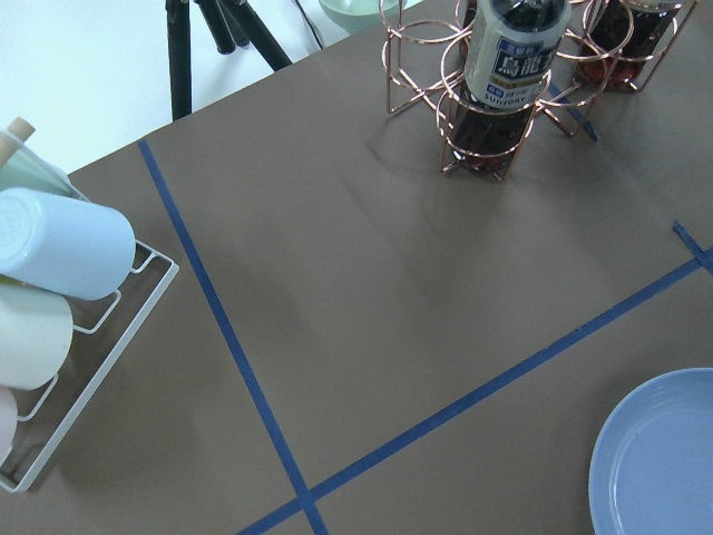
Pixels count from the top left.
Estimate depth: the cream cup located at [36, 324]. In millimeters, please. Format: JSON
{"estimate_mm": 358}
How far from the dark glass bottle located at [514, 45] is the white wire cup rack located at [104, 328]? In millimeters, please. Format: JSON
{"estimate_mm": 410}
